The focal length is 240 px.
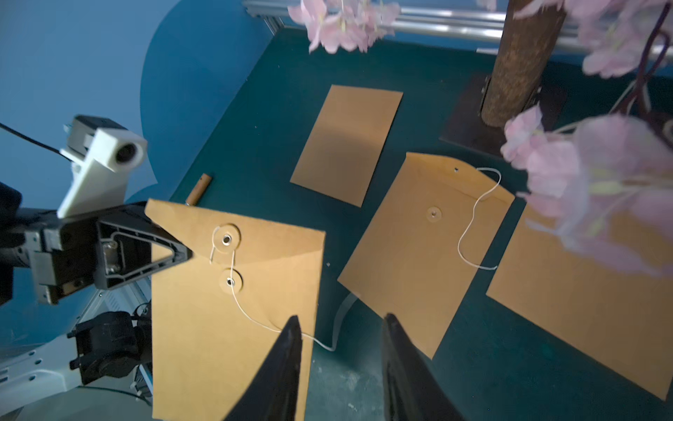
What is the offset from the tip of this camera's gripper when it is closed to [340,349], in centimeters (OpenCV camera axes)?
(0.4, 17.3, 27.7)

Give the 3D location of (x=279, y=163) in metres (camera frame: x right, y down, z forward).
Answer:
(-0.134, -0.073, 0.549)

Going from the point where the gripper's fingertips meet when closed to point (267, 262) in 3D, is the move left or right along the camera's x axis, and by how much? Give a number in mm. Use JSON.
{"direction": "left", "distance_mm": 63}

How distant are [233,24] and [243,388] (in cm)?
78.0

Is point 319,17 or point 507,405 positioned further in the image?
point 507,405

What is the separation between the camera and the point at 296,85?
614 millimetres

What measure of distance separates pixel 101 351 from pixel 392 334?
516mm

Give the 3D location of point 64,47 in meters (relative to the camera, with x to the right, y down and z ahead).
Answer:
(-0.523, -0.263, 0.450)

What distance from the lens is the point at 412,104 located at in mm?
467

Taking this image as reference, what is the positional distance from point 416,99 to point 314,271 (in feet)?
1.29

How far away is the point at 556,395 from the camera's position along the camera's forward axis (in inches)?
10.72

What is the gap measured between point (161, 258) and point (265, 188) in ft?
1.06

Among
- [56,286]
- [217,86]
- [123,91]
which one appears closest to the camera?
[56,286]

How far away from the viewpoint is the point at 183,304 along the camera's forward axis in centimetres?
23.4

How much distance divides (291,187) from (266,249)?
1.013 feet

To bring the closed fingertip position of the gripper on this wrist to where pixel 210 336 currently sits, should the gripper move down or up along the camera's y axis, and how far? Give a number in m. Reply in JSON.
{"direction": "down", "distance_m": 0.079}

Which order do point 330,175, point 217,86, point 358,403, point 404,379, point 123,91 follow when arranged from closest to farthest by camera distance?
1. point 404,379
2. point 358,403
3. point 330,175
4. point 123,91
5. point 217,86

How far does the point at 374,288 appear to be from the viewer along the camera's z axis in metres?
0.38

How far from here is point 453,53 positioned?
47.0 centimetres

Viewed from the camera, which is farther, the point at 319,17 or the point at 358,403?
the point at 358,403

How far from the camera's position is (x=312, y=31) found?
21.9cm

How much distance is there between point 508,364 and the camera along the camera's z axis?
29.5 centimetres

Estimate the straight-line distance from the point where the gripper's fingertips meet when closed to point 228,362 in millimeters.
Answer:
206

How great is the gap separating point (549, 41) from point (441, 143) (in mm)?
187

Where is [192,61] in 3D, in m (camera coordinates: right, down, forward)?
(-0.378, -0.328, 0.614)

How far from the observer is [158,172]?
64.1 centimetres

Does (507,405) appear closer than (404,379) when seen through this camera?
No
